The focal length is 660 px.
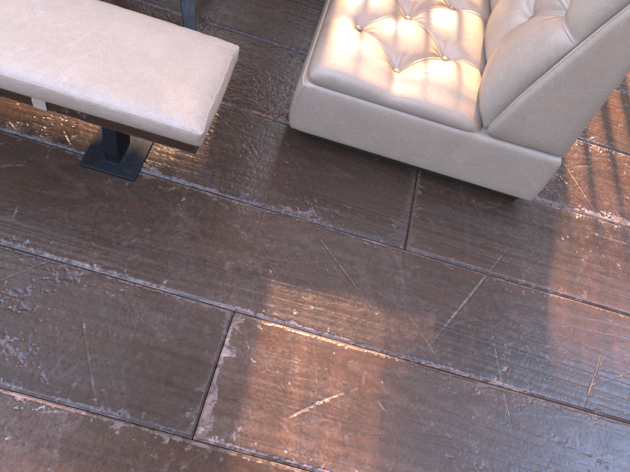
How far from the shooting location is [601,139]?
7.40 ft

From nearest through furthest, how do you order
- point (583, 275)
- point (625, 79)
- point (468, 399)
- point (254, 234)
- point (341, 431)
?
1. point (341, 431)
2. point (468, 399)
3. point (254, 234)
4. point (583, 275)
5. point (625, 79)

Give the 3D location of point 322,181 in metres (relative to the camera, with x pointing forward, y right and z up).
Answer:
(1.92, 0.02, 0.16)

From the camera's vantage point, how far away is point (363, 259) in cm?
181

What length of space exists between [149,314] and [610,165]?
1.56 meters

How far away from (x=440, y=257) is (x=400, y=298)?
0.19 meters

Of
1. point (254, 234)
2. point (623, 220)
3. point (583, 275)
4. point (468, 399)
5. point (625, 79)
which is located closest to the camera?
point (468, 399)

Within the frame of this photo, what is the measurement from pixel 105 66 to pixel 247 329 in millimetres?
693

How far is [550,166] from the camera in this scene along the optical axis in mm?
1825

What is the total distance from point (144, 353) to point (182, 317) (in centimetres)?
12

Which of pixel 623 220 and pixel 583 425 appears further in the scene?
pixel 623 220

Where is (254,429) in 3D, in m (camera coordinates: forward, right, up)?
(1.52, -0.13, -0.43)

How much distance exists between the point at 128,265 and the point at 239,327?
317mm

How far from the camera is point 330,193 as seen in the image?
6.25 ft

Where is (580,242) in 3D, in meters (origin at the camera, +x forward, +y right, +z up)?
(1.99, 0.80, -0.02)

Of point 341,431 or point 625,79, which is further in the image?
point 625,79

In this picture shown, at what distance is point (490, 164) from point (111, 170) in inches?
41.3

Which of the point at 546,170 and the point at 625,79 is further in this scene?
the point at 625,79

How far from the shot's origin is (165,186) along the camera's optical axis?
181 centimetres

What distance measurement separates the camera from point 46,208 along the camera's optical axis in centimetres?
171

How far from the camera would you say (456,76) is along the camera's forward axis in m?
1.80

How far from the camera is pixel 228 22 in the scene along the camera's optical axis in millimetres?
2197

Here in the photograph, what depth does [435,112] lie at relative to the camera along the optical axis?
1765 mm
